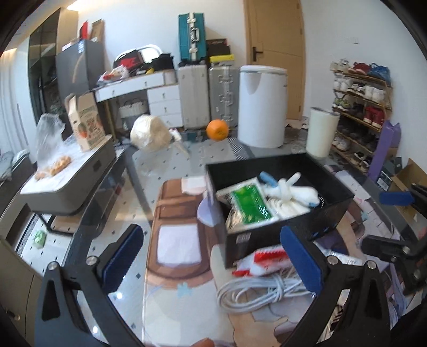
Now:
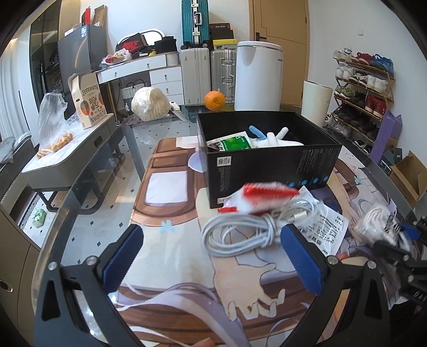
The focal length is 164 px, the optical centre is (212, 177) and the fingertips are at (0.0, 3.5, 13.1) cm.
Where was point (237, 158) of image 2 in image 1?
[255, 233]
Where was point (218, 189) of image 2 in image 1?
[234, 256]
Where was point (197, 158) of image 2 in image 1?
[206, 209]
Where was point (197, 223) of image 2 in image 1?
[214, 285]
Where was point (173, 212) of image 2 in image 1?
[189, 274]
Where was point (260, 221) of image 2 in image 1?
[270, 281]
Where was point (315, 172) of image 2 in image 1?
[326, 223]
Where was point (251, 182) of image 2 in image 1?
[262, 248]
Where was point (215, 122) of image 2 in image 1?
[224, 169]
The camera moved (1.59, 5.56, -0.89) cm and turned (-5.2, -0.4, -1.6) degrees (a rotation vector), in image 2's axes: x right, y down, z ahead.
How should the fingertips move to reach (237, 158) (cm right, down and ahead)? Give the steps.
Match in image 1: (255, 233)
Lens distortion: small
Corrected for the turn = (255, 233) rotated by (5.2, 0.4, 1.6) degrees = (254, 218)
Parallax in y = 218 - 158 = 60 px
Pixels from centre = 218 - 177 = 41 px
Depth = (focal length * move down - pixels from centre * move ahead) / parallax = (164 * 5.56 - 41 * (-0.89)) / 60 = (911.84 - (-36.49)) / 60 = 948.33 / 60 = 15.8 cm
Right of the camera = (x - centre x) * depth / focal length = (237 - 212) * 15.8 / 164 = 2.4 cm
Down from the camera = (y - centre y) * depth / focal length = (158 - 177) * 15.8 / 164 = -1.8 cm
Offset = (right, down, depth) - fingertips = (2.4, -1.8, 15.8) - (0.0, 3.5, 13.1) = (2.4, -5.3, 2.7) cm
If I closed now, would that point be between the fingertips? no
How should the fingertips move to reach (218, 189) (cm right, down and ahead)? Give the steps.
Match in image 1: (234, 256)
Lens distortion: too large to triangulate
Estimated depth: about 17.0 cm
Right of the camera = (x - centre x) * depth / focal length = (218 - 212) * 17.0 / 164 = 0.6 cm
Down from the camera = (y - centre y) * depth / focal length = (189 - 177) * 17.0 / 164 = 1.2 cm
Offset = (right, down, depth) - fingertips = (0.6, 1.2, 17.0) - (0.0, 3.5, 13.1) = (0.6, -2.3, 3.9) cm
If I closed now, would that point be between the fingertips? no
